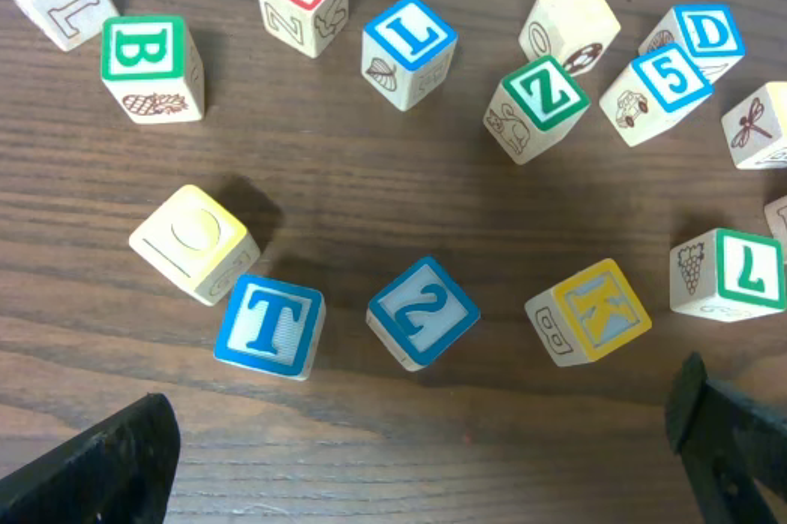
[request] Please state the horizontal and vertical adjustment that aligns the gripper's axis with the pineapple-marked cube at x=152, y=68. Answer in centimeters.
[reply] left: 10.0 centimeters, then up: 5.8 centimeters
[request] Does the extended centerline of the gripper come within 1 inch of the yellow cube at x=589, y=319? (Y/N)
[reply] N
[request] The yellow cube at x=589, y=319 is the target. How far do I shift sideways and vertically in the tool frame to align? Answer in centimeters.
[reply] right: 6.4 centimeters, then down: 2.4 centimeters
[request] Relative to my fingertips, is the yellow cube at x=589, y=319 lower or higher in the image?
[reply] higher
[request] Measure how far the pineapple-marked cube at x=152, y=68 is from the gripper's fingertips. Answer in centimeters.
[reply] 16.9 centimeters
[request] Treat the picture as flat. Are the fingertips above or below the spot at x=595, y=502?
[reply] above
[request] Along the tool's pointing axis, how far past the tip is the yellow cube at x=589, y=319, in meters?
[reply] 0.079 meters
